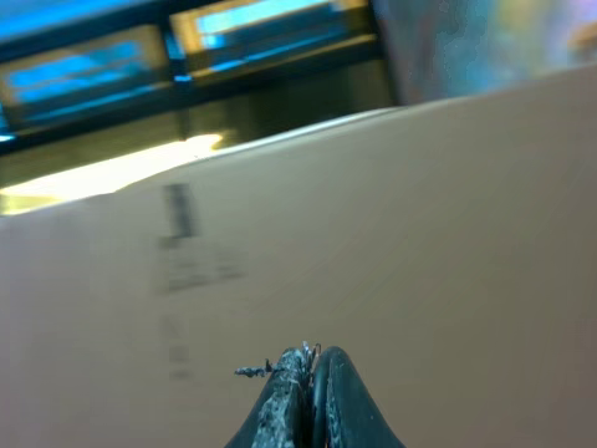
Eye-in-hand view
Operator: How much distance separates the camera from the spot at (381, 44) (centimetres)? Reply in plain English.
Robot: 219.7 cm, roughly.
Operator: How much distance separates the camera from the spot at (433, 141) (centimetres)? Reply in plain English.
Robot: 45.3 cm, roughly.
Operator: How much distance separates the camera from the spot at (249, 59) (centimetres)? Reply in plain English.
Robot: 229.5 cm, roughly.
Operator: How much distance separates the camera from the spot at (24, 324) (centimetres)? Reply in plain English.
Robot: 52.4 cm, roughly.
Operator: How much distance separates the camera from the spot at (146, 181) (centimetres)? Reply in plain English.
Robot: 50.6 cm, roughly.
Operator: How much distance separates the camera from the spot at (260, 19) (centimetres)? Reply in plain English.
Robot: 229.2 cm, roughly.
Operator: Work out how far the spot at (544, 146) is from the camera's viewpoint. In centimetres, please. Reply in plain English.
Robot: The spot at (544, 146) sits about 43.0 cm away.
